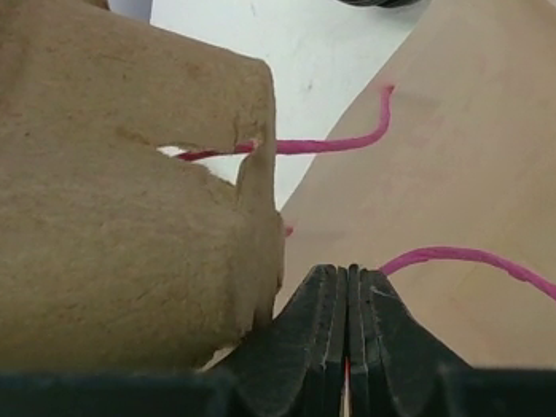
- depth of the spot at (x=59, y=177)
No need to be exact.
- around 10 cm
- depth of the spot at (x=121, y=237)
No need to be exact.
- around 10 cm
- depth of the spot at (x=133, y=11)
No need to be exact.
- around 86 cm
